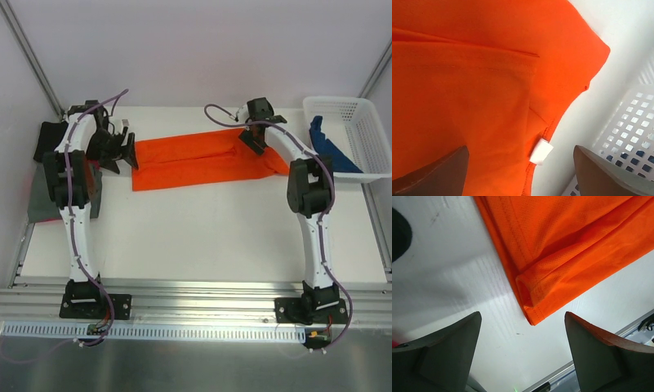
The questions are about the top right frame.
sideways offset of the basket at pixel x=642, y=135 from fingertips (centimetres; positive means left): -13.4
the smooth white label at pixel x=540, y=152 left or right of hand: right
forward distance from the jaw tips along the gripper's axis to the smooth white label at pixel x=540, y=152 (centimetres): 4.0
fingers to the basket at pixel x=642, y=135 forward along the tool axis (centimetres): 6.1
